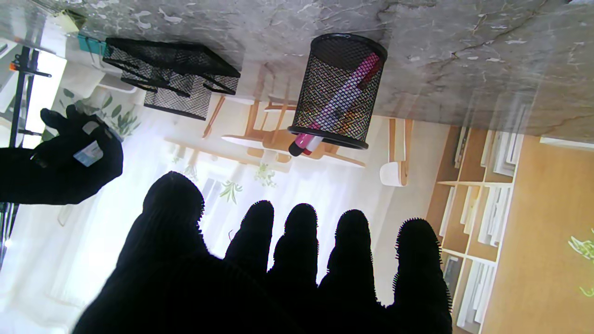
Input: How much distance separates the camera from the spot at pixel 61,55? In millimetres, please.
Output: about 700 millimetres
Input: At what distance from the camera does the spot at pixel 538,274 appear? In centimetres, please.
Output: about 37.3 centimetres
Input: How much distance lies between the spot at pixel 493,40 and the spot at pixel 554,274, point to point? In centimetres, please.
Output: about 38.5 centimetres
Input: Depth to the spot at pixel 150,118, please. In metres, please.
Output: about 0.879 metres
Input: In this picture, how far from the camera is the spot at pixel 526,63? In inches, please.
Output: about 8.3 inches
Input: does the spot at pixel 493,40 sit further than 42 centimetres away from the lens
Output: no
